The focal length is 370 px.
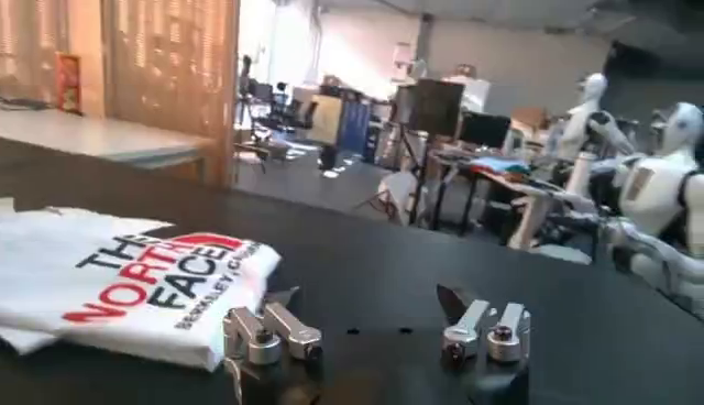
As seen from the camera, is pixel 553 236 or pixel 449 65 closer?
pixel 553 236

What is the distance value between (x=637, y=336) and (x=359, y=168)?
6125mm

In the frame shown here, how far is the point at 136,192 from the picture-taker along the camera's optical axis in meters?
0.645

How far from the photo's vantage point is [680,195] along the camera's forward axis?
158.4cm

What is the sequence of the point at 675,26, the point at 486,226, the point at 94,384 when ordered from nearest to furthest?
the point at 94,384
the point at 486,226
the point at 675,26

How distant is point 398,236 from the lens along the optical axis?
673mm

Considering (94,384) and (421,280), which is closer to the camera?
(94,384)

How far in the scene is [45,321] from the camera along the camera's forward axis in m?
0.274

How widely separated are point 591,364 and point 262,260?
1.230ft

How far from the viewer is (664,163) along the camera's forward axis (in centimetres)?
165.6

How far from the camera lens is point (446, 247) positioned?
2.166 ft

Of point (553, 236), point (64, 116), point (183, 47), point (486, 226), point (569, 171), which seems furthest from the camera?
point (486, 226)

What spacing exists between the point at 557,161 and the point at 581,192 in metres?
1.383

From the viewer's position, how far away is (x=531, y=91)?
275.06 inches

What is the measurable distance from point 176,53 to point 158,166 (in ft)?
2.356

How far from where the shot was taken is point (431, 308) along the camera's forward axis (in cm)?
43.6

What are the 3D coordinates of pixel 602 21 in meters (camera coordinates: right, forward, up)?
(4.480, 6.549, 3.412)

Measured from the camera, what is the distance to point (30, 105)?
1368mm

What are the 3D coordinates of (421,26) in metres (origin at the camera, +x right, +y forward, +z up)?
(1.206, 6.634, 3.336)

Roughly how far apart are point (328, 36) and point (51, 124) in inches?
246.08

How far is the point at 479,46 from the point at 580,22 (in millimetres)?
1879

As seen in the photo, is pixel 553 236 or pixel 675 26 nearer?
pixel 553 236

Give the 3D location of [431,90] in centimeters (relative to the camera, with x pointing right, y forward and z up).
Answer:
(48.8, 234.2, 76.3)
